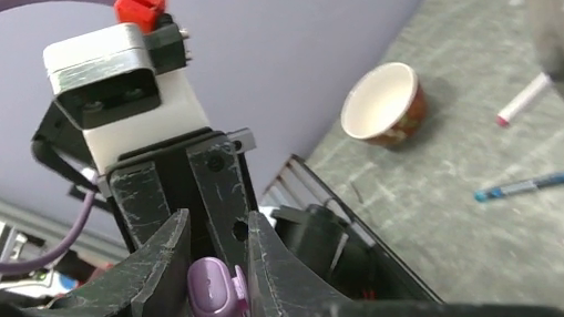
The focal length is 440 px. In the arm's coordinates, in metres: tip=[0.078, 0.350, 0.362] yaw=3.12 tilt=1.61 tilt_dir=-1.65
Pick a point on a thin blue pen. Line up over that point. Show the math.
Thin blue pen: at (522, 186)
Spot straight below the gripper: below the image
Gap right in the image ≈ 0.015 m
Gap up in the image ≈ 0.201 m
Image right, in the arm's axes = (cos(yaw), sin(yaw)) = (cos(3.12), sin(3.12)) = (-1.000, 0.022)
Image up, in the arm's axes = (-sin(yaw), cos(yaw)) = (-0.022, -1.000)
Move = gap right × image right + gap up × image up = 0.015 × (-1.000, 0.022) + 0.201 × (-0.022, -1.000) = (-0.019, -0.201) m
New position = tip + move = (0.078, 0.350) + (-0.019, -0.201) = (0.059, 0.149) m
Length of the move = √((-0.019)² + (-0.201)²) = 0.202 m
Lined up before the move (within 0.02 m)? 0.202 ≥ 0.02, so no
